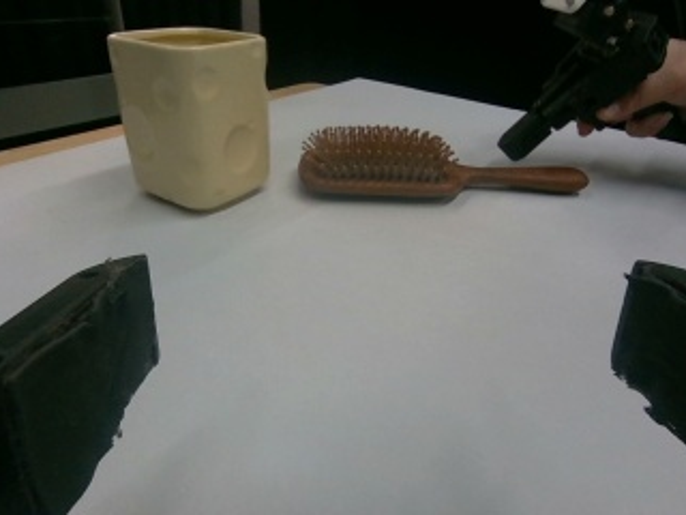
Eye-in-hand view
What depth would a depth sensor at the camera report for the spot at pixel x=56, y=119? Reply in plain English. The spot at pixel x=56, y=119 lies at roughly 1.586 metres from the camera.
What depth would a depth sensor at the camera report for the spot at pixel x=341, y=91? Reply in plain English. The spot at pixel x=341, y=91 lies at roughly 0.660 metres from the camera.
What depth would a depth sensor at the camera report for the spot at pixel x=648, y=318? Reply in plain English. The spot at pixel x=648, y=318 lies at roughly 0.079 metres from the camera.
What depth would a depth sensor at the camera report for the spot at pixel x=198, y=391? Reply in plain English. The spot at pixel x=198, y=391 lies at roughly 0.198 metres from the camera.
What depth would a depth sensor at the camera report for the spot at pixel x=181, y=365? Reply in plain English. The spot at pixel x=181, y=365 lies at roughly 0.210 metres from the camera.
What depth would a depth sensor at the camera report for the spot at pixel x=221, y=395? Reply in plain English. The spot at pixel x=221, y=395 lies at roughly 0.197 metres from the camera.
